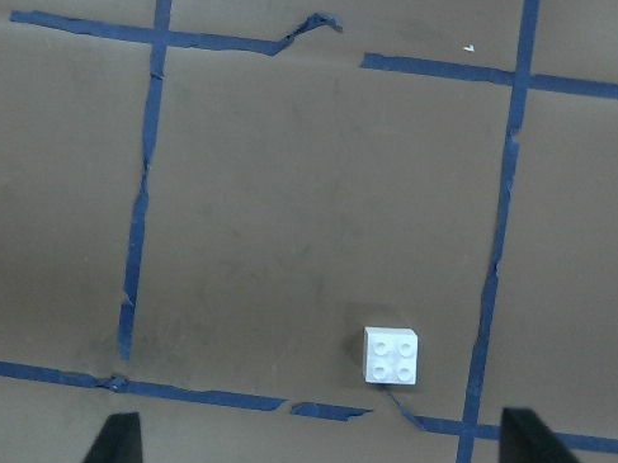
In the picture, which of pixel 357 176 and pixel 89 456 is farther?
pixel 357 176

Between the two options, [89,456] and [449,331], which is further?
[449,331]

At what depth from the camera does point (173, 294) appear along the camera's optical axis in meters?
0.395

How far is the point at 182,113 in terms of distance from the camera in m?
0.385

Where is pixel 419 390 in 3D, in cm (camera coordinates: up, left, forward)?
(-10.7, -7.4, 40.5)

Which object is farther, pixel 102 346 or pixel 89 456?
pixel 102 346

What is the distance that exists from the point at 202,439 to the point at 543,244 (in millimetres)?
265

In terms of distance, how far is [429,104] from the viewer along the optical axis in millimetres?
389

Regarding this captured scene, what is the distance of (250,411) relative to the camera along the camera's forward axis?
0.403m

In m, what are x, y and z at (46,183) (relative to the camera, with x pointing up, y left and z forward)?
(0.032, 0.177, 0.386)

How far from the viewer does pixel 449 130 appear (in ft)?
1.281

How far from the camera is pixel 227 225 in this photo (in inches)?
15.44

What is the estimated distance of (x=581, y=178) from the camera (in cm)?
39.5

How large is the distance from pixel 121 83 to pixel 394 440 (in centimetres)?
30.3

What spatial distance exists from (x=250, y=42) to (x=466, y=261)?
0.671 feet

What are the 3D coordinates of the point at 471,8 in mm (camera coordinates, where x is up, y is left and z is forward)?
(146, -106, 384)

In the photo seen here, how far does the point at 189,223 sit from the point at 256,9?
0.149 metres

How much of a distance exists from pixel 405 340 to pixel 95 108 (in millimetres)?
254

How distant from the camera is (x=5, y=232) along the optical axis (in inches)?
15.28

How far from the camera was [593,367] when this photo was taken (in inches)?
15.98
